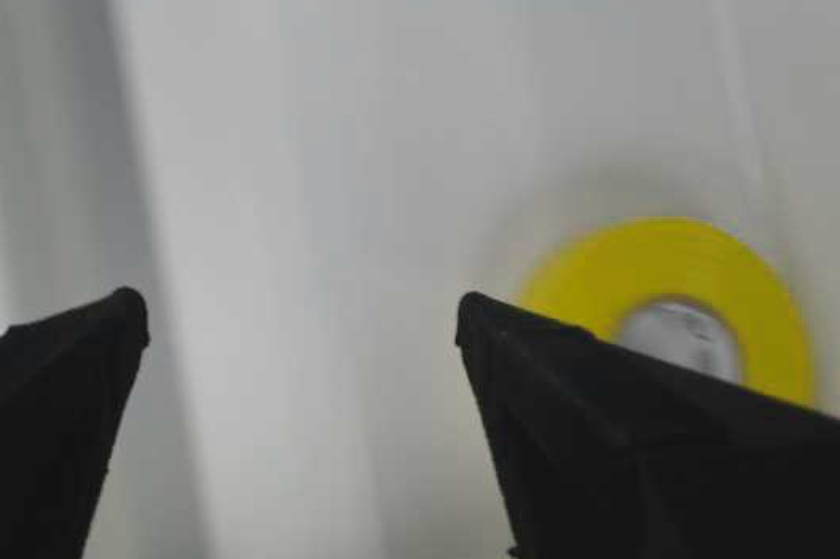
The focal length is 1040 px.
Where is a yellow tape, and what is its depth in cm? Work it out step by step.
Position in the image: (649, 268)
Opposite edges: (559, 248), (805, 332)
Size in the image = √((805 − 559)² + (332 − 248)²) = 260 px
Real size ≈ 6.5 cm
Depth = focal length × real size ÷ size in the image = 1040 × 6.5 ÷ 260 = 26.0 cm
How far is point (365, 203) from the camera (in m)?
0.257
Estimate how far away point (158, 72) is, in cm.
24.9
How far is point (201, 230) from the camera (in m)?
0.249
